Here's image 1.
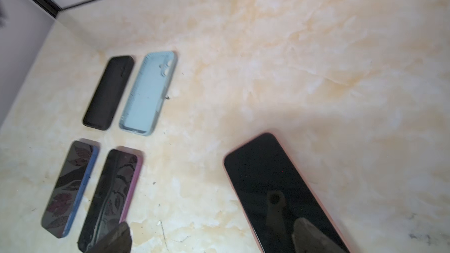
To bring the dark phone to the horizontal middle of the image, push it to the right.
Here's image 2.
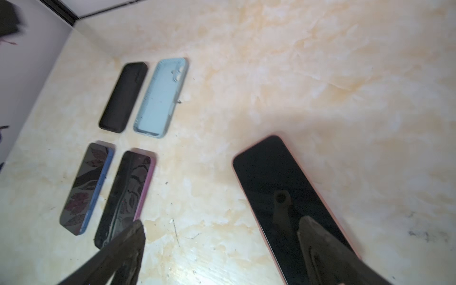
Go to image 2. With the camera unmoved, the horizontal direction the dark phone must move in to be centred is right.
